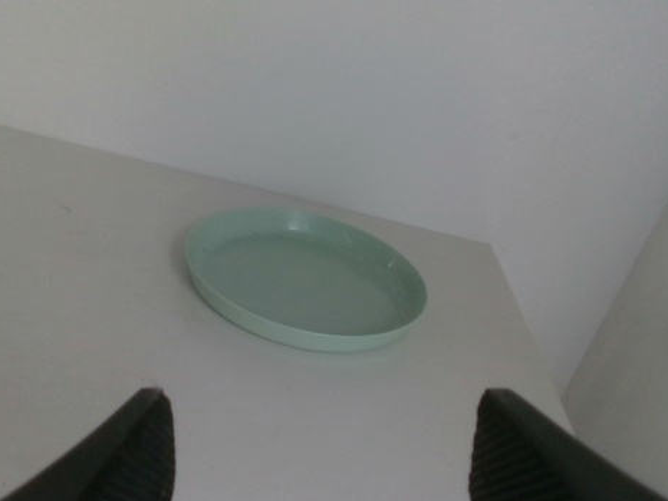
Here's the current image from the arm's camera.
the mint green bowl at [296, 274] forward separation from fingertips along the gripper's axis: 14.9 inches
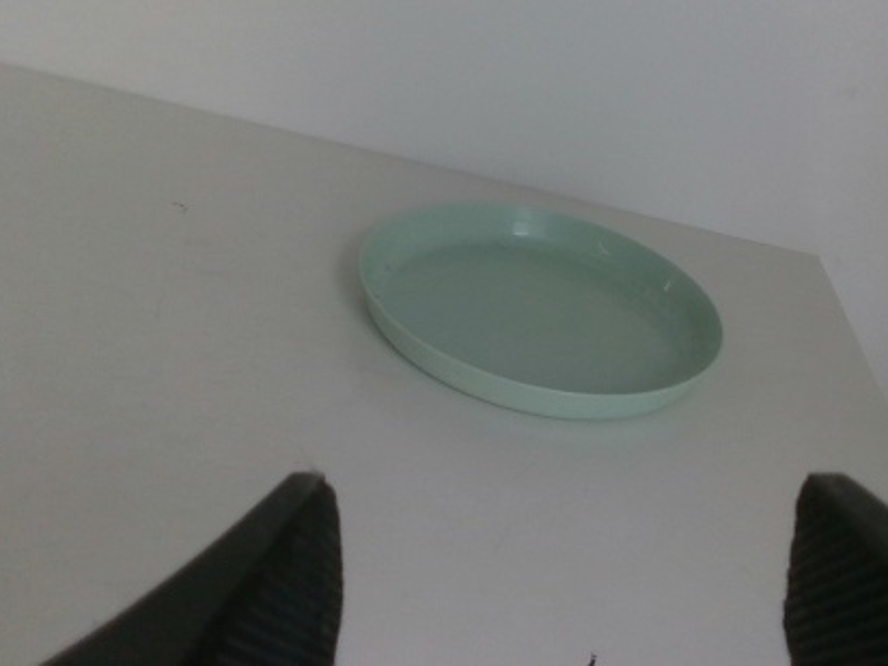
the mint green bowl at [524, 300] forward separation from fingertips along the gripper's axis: 14.9 inches
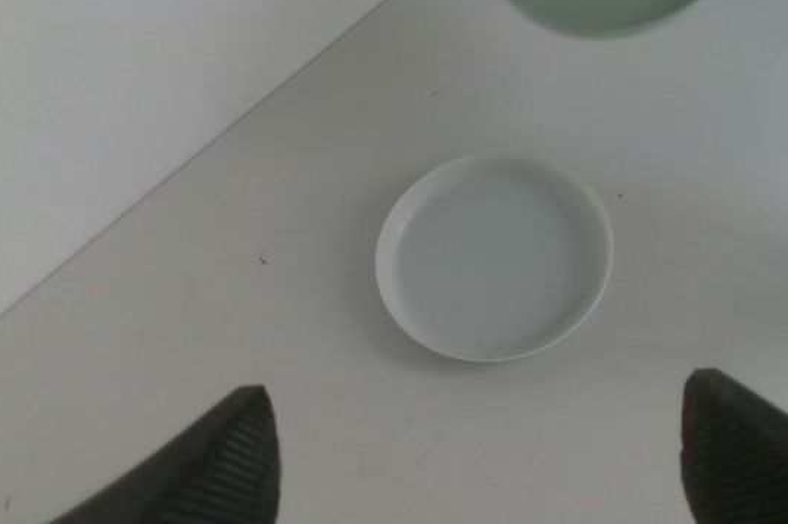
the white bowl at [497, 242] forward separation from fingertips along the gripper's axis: 16.6 inches
